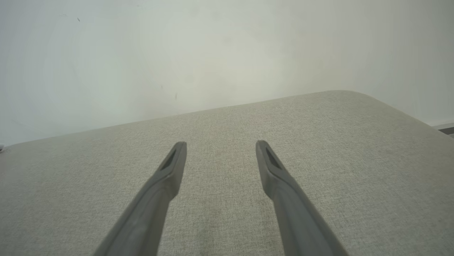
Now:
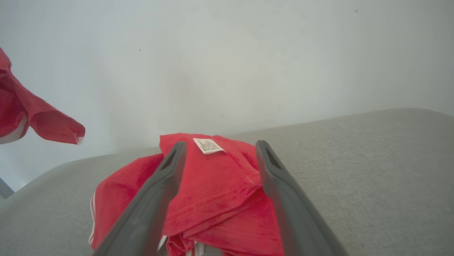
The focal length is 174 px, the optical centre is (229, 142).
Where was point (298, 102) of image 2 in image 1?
[249, 84]
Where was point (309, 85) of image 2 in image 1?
[258, 67]
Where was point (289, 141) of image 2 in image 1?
[231, 117]
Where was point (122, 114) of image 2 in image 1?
[60, 92]
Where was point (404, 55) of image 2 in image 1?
[341, 42]
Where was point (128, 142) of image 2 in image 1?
[70, 125]
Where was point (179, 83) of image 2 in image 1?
[125, 58]
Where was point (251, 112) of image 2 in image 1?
[204, 93]
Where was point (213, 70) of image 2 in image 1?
[162, 46]
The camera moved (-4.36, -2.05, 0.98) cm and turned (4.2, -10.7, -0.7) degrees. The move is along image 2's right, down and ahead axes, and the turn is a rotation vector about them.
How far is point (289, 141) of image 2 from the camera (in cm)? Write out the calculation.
Match in image 1: (231, 117)
Lens distortion: small
With the camera's turn undone = (231, 117) rotated by (-4.2, 10.7, 0.7) degrees = (264, 130)
Parallax in x = 264 − 289 = -25 px
Pixels from centre = 264 − 229 = 35 px
Depth = (focal length × move right − pixels from centre × move ahead) / parallax = (174 × (-4.36) − 35 × 0.98) / (-25) = (-758.64 − 34.3) / (-25) = -792.94 / (-25) = 31.7 cm
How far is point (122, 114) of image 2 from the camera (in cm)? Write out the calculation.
Match in image 1: (60, 92)
Lens distortion: too large to triangulate
Depth by eye ≈ 61.1 cm
